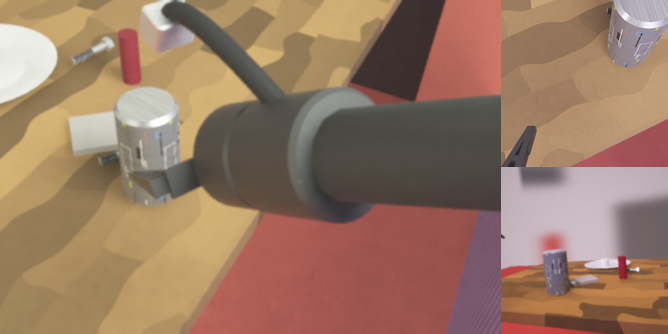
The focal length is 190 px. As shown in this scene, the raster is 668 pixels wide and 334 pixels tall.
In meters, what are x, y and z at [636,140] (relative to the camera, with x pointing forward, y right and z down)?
(1.027, 0.290, 0.318)

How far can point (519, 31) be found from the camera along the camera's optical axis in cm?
31.6

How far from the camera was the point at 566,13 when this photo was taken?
1.050 feet

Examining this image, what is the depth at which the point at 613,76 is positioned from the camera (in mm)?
287

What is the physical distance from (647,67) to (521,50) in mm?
205

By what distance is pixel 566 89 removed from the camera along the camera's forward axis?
286mm

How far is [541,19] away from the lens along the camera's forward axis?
12.59 inches

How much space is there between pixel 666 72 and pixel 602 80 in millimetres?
101

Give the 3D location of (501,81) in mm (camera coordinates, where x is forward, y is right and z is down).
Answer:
(296, -130, -3)

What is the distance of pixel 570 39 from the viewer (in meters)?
0.31

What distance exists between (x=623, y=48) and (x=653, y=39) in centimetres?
3.9

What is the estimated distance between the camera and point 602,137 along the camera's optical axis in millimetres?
266

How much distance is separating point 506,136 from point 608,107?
0.16 meters

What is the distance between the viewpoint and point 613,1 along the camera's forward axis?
186mm

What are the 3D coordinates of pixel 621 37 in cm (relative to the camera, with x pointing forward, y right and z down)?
(21.0, 4.3, -5.2)

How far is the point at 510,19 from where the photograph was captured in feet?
1.06
